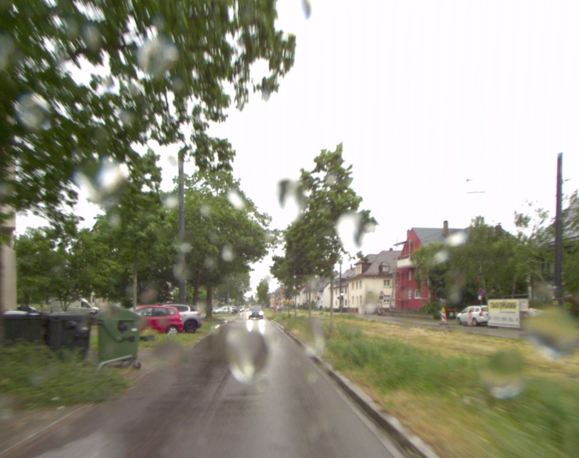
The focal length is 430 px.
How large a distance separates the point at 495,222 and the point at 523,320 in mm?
9983

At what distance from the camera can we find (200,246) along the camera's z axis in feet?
91.4

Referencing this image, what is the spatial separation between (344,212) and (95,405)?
11.7 meters

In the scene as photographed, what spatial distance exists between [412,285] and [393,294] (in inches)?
613

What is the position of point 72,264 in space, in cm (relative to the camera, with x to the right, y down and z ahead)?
(-1345, 217, 2540)

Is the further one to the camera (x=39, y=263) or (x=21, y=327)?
(x=39, y=263)

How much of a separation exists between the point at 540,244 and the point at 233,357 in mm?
27835

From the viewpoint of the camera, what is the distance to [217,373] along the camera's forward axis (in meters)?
9.67

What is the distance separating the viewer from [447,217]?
202ft

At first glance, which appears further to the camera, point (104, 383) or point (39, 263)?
point (39, 263)

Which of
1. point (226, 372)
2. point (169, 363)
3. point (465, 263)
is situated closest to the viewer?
point (226, 372)

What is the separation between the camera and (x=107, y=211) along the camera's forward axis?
38.7ft

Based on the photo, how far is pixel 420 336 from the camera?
19834mm

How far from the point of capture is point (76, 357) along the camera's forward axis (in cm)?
832

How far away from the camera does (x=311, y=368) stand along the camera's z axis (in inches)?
394

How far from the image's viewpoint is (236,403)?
6.74m

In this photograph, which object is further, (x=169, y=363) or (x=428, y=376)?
(x=169, y=363)

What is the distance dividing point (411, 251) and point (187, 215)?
3976 centimetres

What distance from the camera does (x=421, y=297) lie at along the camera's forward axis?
58121 mm

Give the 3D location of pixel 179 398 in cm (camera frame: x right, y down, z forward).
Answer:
(-201, 304, 718)

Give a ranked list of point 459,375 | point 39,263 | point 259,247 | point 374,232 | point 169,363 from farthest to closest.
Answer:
point 259,247 > point 39,263 > point 374,232 > point 169,363 > point 459,375

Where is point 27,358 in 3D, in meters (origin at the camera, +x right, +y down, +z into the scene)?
(-4.72, 2.28, 7.02)

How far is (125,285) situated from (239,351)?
2538 cm
